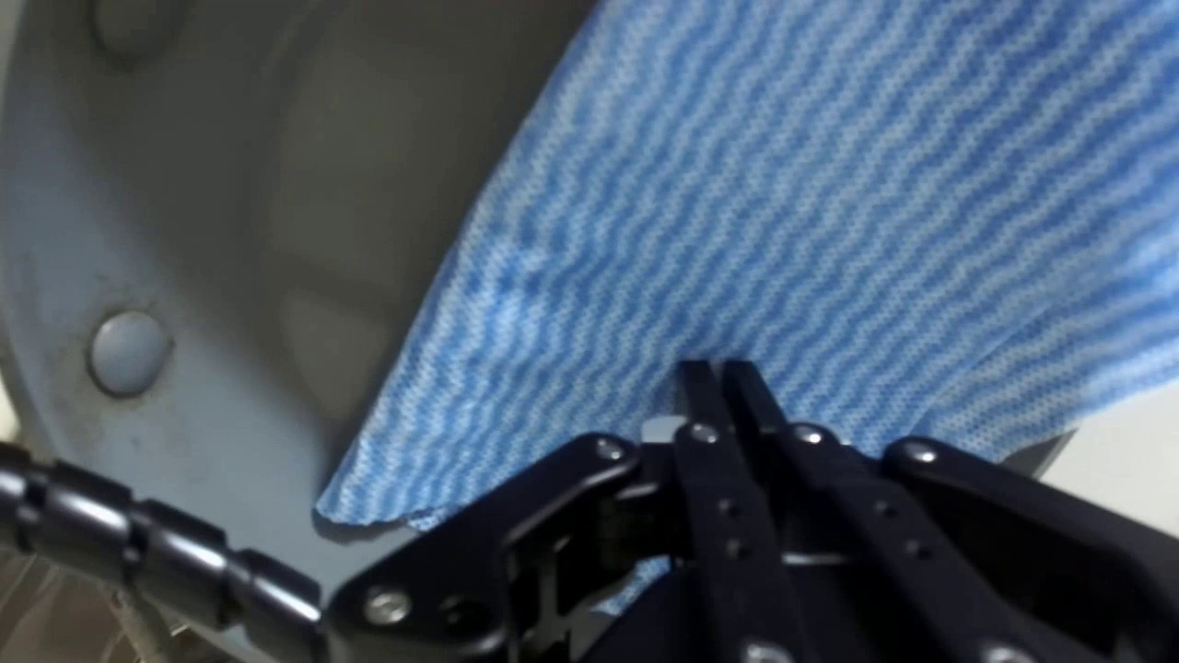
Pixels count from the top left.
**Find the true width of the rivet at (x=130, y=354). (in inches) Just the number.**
0.6

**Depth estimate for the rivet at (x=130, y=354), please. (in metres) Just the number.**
0.120

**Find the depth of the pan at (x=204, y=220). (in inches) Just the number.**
5.1

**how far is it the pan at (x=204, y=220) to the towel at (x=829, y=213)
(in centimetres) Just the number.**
12.3

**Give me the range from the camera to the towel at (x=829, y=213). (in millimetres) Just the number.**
140

